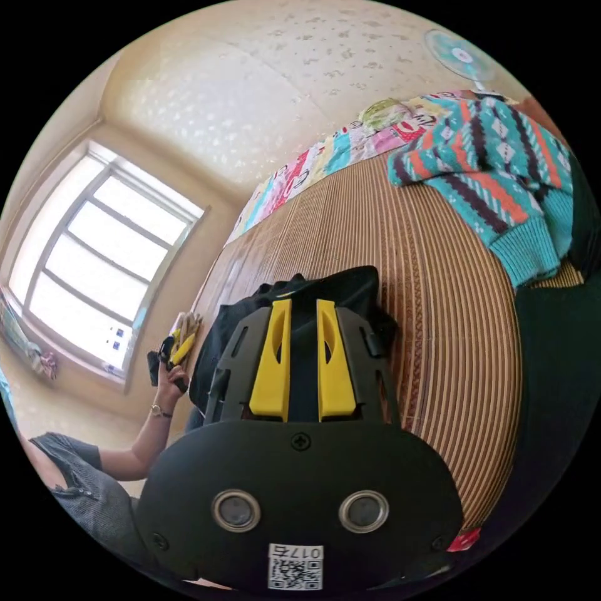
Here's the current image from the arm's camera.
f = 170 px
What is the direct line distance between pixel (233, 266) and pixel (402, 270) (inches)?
About 35 in, straight-line.
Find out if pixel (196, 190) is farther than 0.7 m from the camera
Yes.
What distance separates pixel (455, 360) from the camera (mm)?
About 170 mm from the camera.
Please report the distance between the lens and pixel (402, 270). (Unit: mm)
Roughly 280 mm.
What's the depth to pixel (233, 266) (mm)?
The camera is 937 mm from pixel (233, 266).
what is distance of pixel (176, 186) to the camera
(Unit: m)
Pixel (176, 186) sits about 1.48 m away.
